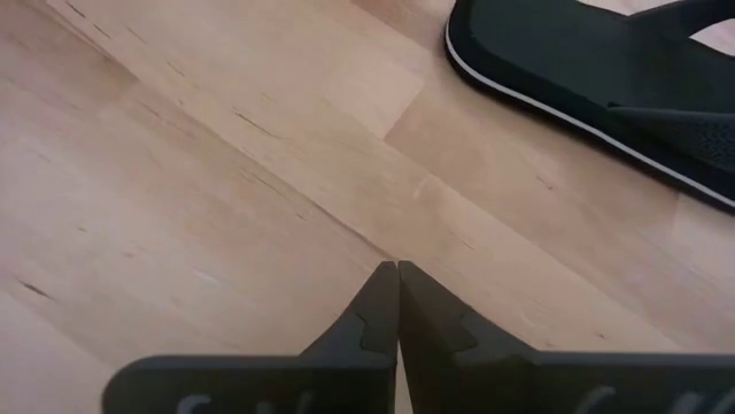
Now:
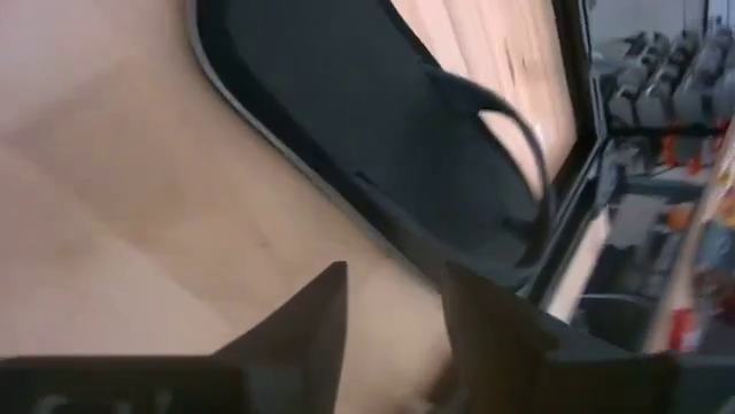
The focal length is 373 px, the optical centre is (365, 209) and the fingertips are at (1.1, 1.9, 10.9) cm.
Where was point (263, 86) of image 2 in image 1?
[512, 63]
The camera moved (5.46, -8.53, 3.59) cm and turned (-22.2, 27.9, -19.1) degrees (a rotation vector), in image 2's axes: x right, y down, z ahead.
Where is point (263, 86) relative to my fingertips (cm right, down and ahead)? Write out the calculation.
In image 1: (512, 63)
Lens distortion: small
Corrected for the turn = (512, 63) rotated by (22.2, -27.9, 19.1) degrees = (405, -76)
Disparity in y = -76 − 86 = -162 px
Pixels from centre = -76 − 209 = -285 px
Depth = (focal length × move down − pixels from centre × move ahead) ÷ disparity = (373 × (-8.53) − (-285) × 3.59) ÷ (-162) = (-3181.69 − (-1023.15)) ÷ (-162) = -2158.54 ÷ (-162) = 13.3 cm
Right of the camera = (x − centre x) × depth ÷ focal length = (263 − 365) × 13.3 ÷ 373 = -3.6 cm
Down from the camera = (y − centre y) × depth ÷ focal length = (86 − 209) × 13.3 ÷ 373 = -4.4 cm
From the fingertips = (right, down, depth) − fingertips = (-3.6, -4.4, 13.3) − (1.1, 1.9, 10.9) = (-4.7, -6.3, 2.4) cm
If I closed now, would that point be between the fingertips? no
